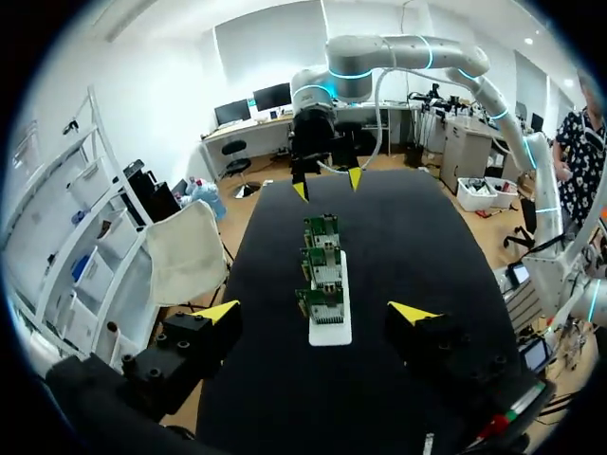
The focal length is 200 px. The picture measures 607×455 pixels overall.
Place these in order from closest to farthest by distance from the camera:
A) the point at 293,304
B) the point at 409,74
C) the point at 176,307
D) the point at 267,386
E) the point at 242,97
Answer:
the point at 267,386
the point at 293,304
the point at 176,307
the point at 409,74
the point at 242,97

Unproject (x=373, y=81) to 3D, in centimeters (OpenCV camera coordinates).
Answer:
(85.3, -212.6, 212.3)

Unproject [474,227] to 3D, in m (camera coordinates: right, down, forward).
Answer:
(1.481, -0.044, 1.381)

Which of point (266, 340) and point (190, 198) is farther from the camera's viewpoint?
point (190, 198)

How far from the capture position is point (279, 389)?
0.898 feet

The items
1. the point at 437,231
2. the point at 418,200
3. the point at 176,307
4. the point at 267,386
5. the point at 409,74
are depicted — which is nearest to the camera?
the point at 267,386

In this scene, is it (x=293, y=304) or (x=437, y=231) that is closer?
(x=293, y=304)

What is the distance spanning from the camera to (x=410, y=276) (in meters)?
0.406

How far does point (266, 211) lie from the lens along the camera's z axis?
667mm

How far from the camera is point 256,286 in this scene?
45.1 centimetres

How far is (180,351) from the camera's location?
50 millimetres

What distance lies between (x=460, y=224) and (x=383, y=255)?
285 mm

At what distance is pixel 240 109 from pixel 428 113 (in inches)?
105.51

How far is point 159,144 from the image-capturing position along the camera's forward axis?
161.1 cm

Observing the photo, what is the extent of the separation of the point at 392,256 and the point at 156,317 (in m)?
1.627

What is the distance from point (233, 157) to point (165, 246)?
219.8 cm

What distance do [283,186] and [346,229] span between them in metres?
0.359

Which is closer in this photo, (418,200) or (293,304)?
(293,304)

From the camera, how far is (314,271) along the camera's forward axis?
35.2cm

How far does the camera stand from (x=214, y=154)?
2654 mm

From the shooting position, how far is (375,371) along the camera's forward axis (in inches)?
10.94

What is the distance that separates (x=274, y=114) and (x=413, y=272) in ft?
8.640

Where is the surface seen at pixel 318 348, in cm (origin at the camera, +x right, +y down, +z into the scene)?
(1.0, 21.8, 32.8)
